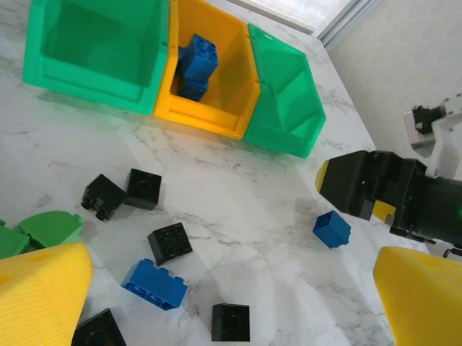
How far to the left or right of where the gripper is pointing is the lone small blue brick @ (331,229)? I need it in inches.
=> right 5.3
Gripper fingertips — closer to the yellow-orange bin @ (224,86) or the long blue brick @ (153,283)?
=> long blue brick
Along the approach vector, what's the offset from the TCP to the lone small blue brick @ (331,229)? I need it in inches. Digits only.
=> 9.2
